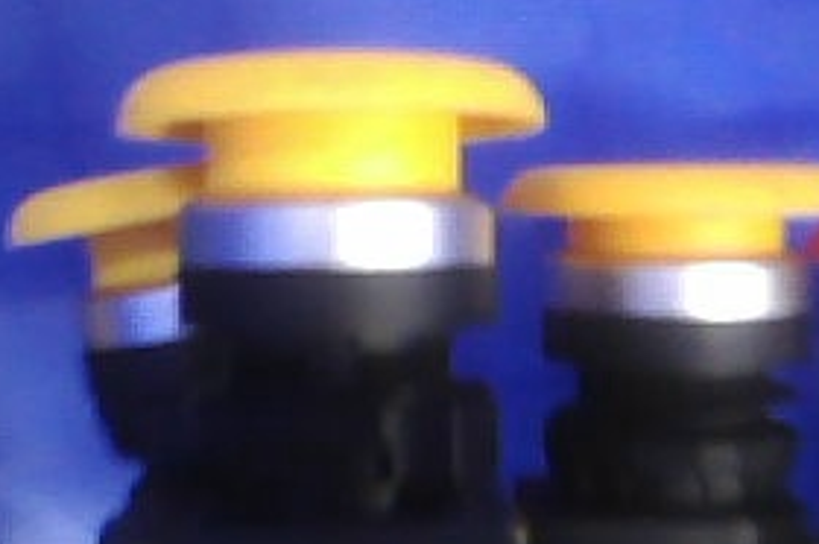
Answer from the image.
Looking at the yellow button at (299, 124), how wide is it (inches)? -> 0.5
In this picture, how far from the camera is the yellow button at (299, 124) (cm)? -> 12.7
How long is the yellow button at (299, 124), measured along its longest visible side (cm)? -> 4.0
